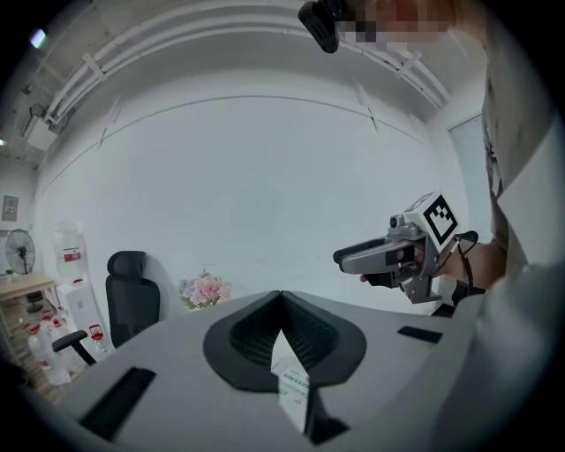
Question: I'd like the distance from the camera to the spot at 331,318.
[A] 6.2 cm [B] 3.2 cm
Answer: [A]

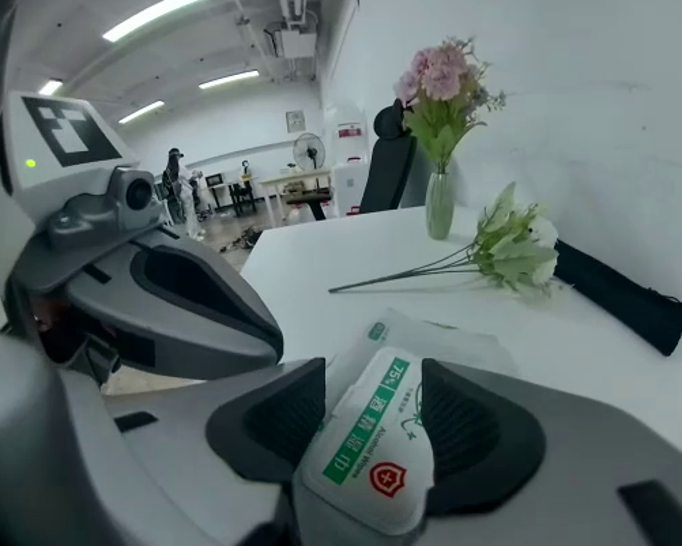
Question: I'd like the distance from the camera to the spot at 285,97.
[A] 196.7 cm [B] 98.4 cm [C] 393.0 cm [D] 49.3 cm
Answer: [C]

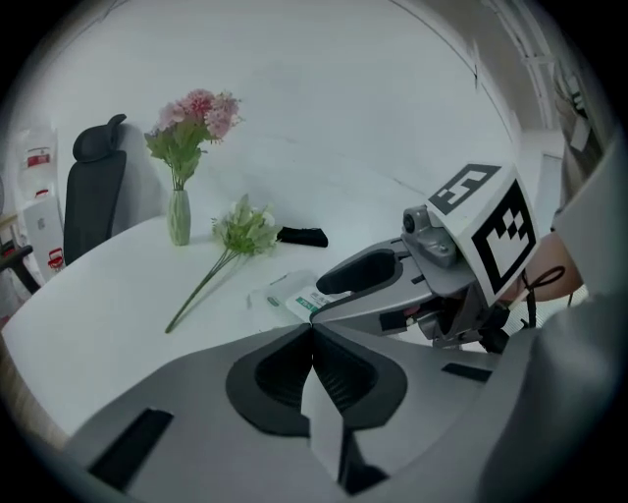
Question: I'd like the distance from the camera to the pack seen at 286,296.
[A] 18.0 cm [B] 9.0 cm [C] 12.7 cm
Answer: [A]

